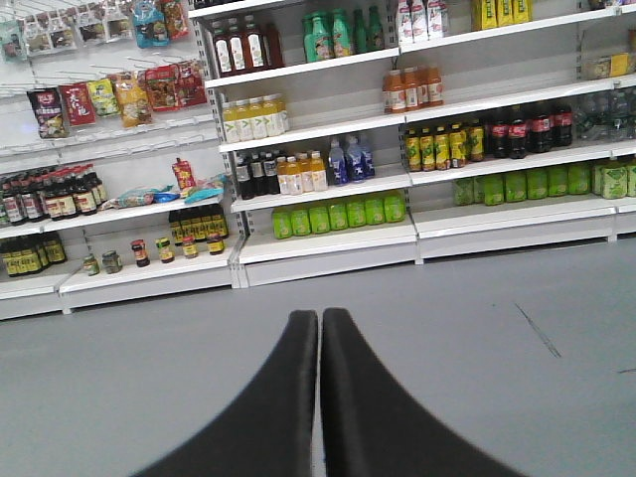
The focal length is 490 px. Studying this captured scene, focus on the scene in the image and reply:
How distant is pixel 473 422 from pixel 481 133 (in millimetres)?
1448

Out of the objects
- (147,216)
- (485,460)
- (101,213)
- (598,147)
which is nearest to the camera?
(485,460)

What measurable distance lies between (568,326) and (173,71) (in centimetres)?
213.0

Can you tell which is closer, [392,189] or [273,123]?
[273,123]

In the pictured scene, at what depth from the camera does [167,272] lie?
247.4 centimetres

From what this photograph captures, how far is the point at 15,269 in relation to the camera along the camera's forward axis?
2.744 metres

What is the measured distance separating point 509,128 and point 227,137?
52.59 inches

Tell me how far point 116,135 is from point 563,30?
232.0 cm

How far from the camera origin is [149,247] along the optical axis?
2.805 m

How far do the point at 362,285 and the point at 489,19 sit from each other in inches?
51.64

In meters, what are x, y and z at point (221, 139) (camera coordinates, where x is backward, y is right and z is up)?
(-2.636, -0.502, 0.457)

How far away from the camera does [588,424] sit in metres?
1.296

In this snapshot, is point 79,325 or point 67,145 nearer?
point 79,325

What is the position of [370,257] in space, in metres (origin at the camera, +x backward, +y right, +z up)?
(-2.403, 0.270, -0.162)

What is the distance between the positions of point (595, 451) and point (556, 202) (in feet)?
4.881

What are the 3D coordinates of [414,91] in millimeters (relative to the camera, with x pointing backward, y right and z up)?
(-2324, 472, 629)

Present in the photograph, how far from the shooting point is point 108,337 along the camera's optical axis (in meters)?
2.247

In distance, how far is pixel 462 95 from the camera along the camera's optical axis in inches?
98.29

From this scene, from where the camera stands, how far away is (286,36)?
2.447 metres

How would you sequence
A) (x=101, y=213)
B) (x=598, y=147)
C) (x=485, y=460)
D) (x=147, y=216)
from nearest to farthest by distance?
(x=485, y=460) → (x=598, y=147) → (x=101, y=213) → (x=147, y=216)

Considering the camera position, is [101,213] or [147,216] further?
[147,216]

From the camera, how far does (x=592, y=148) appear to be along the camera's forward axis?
230.7cm

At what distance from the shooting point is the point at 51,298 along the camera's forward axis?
254.7 centimetres
